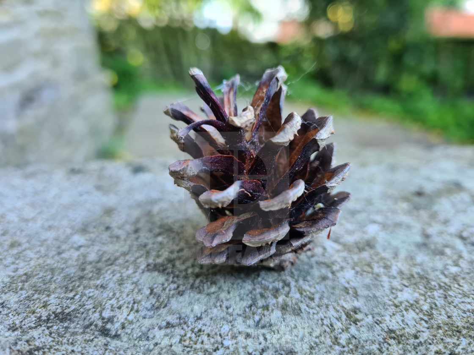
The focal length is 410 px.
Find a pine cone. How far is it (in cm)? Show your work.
Position in the image: (257, 174)
Edges: (197, 69), (292, 263)
Size in the image = sqrt((292 - 197)^2 + (263 - 69)^2) = 216 px
True size: about 5.1 cm
Distance = focal length * true size / size in the image = 410 * 5.1 / 216 = 9.7 cm
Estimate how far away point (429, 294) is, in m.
0.097
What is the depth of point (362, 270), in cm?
10.3
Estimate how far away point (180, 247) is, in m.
0.108
